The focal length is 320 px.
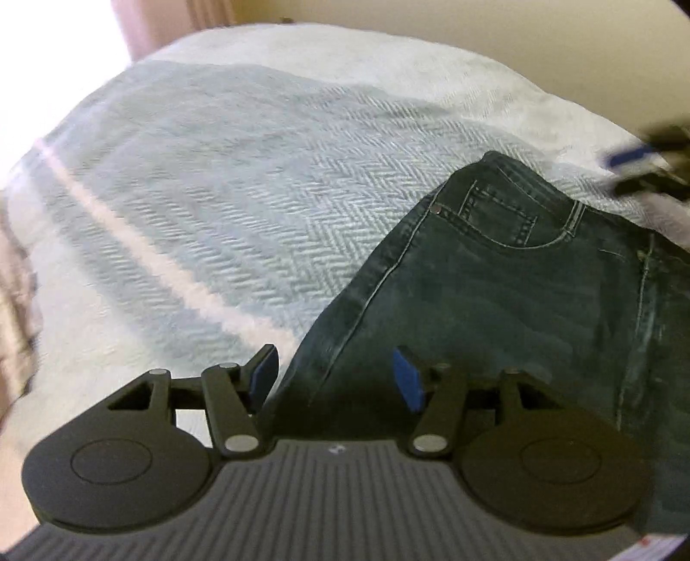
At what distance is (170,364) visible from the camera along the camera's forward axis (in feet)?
0.663

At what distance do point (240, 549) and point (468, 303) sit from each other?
0.180 metres

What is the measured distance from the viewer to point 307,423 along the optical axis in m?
0.156

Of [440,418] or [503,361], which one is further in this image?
[503,361]

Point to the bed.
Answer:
(224, 181)

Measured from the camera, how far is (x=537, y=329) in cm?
17.5

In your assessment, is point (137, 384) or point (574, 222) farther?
point (574, 222)

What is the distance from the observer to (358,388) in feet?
0.533

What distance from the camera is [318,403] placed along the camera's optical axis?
16.0 centimetres

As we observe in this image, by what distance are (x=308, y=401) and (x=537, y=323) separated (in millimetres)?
147

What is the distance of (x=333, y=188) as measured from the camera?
10.13 inches

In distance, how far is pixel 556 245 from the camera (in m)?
0.202

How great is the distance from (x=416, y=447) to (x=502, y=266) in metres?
0.171

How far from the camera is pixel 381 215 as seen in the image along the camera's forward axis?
23.8 cm

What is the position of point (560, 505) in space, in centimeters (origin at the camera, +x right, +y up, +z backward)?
(3.9, -4.0, -3.6)

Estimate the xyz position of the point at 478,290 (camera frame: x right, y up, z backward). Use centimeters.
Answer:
(8.4, -0.4, -19.0)

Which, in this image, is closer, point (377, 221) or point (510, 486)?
point (510, 486)

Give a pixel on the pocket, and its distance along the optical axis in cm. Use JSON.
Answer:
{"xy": [500, 216], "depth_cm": 21.5}
